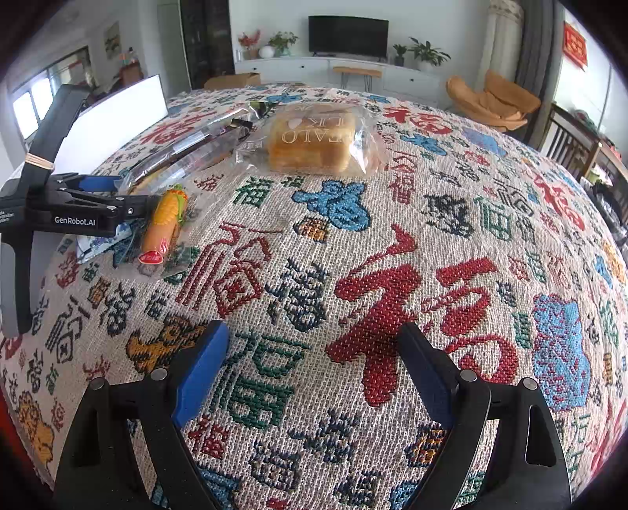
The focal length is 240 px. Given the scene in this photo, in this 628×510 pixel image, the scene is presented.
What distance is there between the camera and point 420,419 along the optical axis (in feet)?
0.281

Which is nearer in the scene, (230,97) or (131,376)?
(131,376)

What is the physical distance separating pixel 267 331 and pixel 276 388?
0.029 metres

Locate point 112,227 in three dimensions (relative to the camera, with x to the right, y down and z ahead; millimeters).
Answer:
(-134, -22, 122)

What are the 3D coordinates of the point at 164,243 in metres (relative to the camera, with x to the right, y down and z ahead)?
(-0.098, -0.011, 0.141)

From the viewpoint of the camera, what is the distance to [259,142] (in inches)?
6.66

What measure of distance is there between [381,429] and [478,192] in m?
0.228

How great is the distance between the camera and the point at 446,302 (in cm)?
12.5

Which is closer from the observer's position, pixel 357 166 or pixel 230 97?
pixel 357 166

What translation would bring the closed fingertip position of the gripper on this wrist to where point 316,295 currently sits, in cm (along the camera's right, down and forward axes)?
(0.2, -1.7, 0.1)

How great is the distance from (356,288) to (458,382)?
7.9 cm

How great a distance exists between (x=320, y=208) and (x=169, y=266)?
4.45 inches

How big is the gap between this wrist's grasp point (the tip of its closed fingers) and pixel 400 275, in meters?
0.060

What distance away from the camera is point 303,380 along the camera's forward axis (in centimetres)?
10.0

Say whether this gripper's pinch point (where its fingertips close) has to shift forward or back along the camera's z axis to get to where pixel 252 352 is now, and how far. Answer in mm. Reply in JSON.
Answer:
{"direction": "back", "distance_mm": 20}

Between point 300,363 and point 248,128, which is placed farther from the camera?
point 248,128

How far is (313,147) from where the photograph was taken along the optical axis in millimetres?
168

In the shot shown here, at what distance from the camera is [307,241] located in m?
0.153

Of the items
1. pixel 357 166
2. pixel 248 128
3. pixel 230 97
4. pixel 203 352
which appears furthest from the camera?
pixel 230 97

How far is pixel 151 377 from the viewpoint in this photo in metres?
0.063

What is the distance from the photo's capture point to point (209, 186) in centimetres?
19.8

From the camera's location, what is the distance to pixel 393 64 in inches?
72.40

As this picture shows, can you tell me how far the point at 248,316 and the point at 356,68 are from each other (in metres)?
2.664

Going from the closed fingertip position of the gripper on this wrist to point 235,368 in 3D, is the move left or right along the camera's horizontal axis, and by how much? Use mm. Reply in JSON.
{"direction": "left", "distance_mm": 37}

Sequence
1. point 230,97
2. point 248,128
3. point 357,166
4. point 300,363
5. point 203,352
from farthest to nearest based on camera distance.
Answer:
point 230,97 > point 248,128 > point 357,166 > point 300,363 > point 203,352

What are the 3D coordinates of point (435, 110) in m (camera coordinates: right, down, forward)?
(0.249, -0.299, 0.371)
